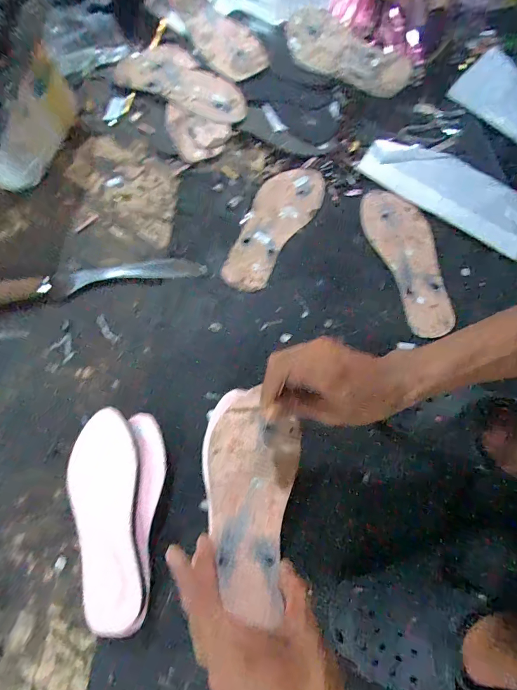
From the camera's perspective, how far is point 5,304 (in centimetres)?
52.0

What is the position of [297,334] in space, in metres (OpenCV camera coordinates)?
(0.057, -0.015, 0.527)

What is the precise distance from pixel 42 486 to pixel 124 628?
19.6cm

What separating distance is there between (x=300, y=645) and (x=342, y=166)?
62.4 centimetres

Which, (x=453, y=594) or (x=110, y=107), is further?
(x=110, y=107)

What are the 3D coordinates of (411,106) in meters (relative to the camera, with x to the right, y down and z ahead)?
(0.262, -0.409, 0.621)

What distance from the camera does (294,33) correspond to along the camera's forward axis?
618 mm

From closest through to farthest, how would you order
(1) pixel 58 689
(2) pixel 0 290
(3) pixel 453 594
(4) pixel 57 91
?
(3) pixel 453 594 < (1) pixel 58 689 < (2) pixel 0 290 < (4) pixel 57 91

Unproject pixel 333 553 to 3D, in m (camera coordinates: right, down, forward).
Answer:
(0.069, 0.192, 0.333)

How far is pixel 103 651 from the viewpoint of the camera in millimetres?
427

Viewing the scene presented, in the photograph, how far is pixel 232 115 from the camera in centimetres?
60.7

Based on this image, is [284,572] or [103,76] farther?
[103,76]

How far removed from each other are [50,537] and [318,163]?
2.185ft

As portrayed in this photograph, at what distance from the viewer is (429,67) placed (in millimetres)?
615

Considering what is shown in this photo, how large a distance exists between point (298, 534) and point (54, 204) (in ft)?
1.905

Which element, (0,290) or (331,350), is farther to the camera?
(0,290)

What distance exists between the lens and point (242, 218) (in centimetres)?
55.4

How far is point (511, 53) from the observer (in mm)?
676

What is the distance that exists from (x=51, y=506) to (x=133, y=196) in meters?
0.458

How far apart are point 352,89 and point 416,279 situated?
13.71 inches

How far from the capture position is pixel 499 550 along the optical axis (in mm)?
297

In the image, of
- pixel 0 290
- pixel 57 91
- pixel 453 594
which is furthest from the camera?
pixel 57 91

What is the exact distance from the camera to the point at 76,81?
618 mm
